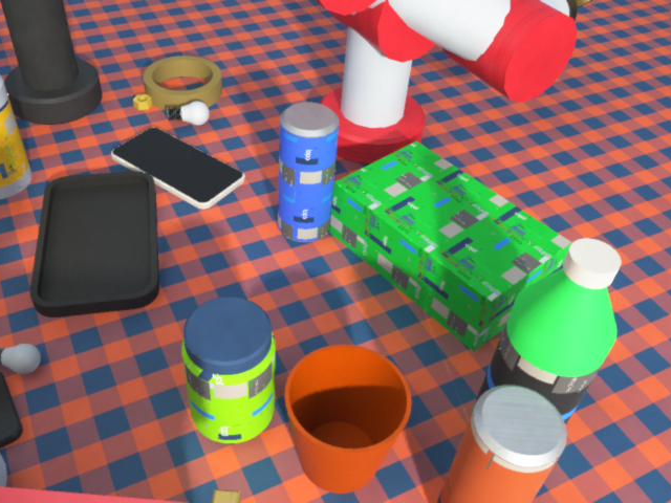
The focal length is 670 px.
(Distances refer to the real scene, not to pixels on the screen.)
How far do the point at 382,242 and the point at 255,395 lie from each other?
0.696ft

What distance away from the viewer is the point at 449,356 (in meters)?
0.582

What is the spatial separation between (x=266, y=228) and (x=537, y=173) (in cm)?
32.6

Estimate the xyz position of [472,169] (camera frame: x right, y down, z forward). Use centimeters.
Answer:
(15.8, -9.5, 77.8)

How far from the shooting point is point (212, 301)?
1.549ft

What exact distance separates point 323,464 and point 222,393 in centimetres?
8.3

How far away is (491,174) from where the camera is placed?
0.774m

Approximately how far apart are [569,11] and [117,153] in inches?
21.37

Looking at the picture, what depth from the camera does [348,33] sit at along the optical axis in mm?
713

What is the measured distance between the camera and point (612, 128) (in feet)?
2.824

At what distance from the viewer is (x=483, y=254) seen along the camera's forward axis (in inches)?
22.84

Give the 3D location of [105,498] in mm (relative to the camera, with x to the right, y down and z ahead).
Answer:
(-107, 115, 308)

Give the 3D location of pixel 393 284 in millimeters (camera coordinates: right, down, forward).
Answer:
(55, 31, 636)

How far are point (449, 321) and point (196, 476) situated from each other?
0.824 ft

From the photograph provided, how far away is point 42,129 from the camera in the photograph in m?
0.776

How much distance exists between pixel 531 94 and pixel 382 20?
0.192 meters

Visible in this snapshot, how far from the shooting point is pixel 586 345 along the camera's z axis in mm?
420

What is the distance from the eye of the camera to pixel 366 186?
25.03 inches
